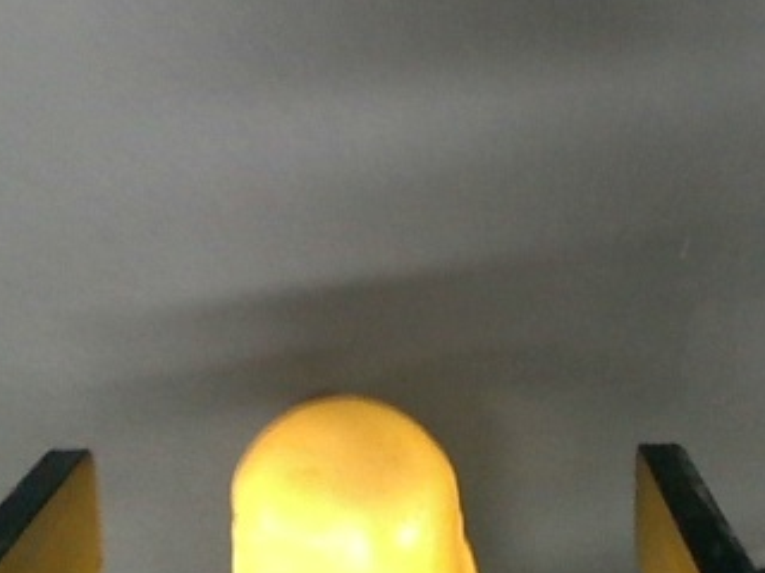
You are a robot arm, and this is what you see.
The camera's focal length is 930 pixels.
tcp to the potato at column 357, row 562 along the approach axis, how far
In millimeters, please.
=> About 30 mm, forward only.
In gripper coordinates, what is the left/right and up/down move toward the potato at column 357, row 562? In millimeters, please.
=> It's 5 mm left and 26 mm down in the gripper's frame.
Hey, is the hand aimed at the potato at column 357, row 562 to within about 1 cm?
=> nope
